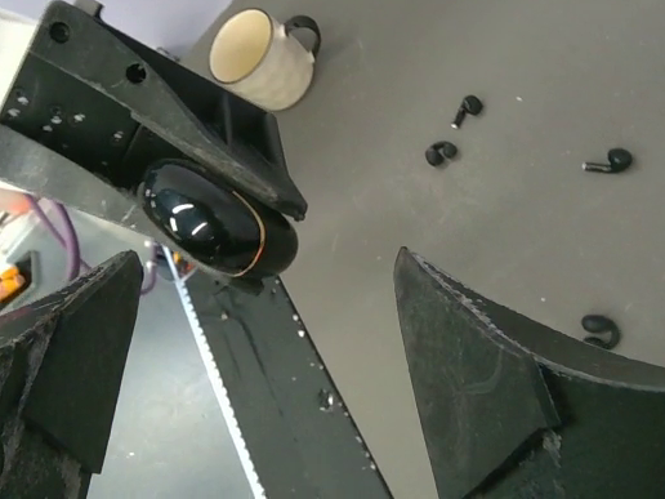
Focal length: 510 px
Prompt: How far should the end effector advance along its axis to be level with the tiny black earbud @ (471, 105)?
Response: approx. 26.7 centimetres

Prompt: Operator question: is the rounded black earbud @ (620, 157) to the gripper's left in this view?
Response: no

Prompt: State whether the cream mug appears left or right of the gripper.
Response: left

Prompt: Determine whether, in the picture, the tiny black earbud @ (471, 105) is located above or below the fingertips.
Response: above

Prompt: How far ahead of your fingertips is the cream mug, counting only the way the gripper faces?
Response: approx. 35.0 centimetres

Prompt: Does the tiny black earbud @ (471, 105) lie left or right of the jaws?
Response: right

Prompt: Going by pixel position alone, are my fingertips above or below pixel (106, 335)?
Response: above

